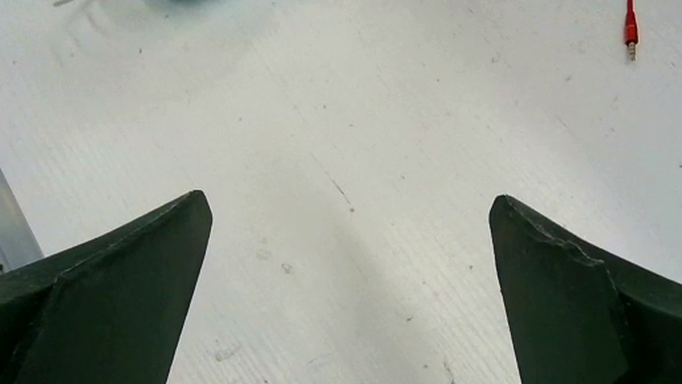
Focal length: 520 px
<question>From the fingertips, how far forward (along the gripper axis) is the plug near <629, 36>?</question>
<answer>18.5 centimetres</answer>
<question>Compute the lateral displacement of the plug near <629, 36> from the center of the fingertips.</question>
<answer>right by 17.1 centimetres</answer>
